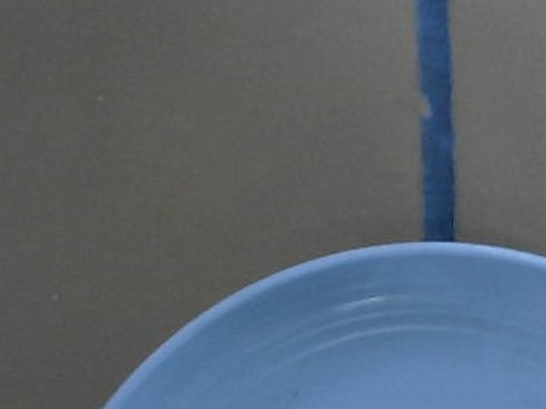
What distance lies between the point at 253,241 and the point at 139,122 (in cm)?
4.9

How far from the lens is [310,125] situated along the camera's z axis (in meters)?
0.23

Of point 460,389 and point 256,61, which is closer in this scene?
point 460,389

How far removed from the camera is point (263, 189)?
0.22m

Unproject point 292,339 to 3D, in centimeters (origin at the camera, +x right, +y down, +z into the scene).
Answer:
(0.5, 3.6, 20.4)

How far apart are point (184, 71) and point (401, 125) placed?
0.215 ft

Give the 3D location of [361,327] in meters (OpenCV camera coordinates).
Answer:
(0.024, 0.033, 0.206)

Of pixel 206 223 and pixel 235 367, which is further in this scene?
pixel 206 223

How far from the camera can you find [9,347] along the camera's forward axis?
0.728 ft

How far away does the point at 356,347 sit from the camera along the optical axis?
0.21 meters

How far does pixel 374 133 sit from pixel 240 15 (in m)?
0.05

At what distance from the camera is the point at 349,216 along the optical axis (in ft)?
0.72

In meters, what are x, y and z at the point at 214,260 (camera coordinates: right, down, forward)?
(-0.016, 0.016, 0.222)

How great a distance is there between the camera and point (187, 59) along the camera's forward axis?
23.3 cm

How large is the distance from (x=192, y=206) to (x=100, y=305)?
3.8 cm

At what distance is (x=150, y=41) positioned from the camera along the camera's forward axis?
0.23 m

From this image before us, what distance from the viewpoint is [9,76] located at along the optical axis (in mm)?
237

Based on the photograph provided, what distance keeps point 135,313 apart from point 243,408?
0.04 meters

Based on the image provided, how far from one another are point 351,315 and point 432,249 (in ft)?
0.10

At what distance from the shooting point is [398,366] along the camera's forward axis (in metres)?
0.21
